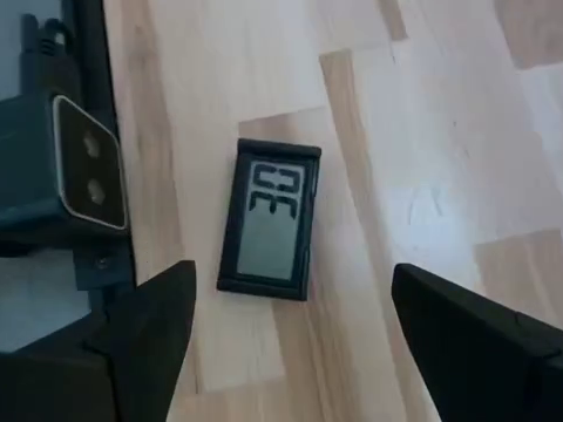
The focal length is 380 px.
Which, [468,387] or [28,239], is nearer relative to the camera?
[468,387]

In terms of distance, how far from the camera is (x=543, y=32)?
19.1 centimetres

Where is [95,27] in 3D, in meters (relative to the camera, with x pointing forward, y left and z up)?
(0.188, 0.095, 0.094)

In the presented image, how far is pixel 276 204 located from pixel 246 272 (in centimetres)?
3.1

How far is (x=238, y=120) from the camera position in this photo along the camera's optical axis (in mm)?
178

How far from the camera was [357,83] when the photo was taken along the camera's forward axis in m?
0.183

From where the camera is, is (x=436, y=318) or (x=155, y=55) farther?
(x=155, y=55)

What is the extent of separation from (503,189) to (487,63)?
2.45 inches

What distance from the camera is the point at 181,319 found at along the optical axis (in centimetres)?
9.0

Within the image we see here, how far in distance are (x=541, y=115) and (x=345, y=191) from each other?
99mm

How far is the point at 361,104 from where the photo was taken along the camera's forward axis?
0.593 feet

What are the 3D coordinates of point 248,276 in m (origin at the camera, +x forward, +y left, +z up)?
(0.154, 0.014, -0.027)

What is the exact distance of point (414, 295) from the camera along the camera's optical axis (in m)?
0.094

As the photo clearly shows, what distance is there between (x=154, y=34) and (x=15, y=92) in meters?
0.074

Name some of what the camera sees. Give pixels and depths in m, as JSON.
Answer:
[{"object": "grey display", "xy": [271, 219], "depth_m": 0.159}]

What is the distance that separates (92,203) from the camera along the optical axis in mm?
134

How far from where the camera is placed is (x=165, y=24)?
0.621 feet

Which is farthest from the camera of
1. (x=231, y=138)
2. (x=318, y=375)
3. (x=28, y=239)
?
(x=231, y=138)
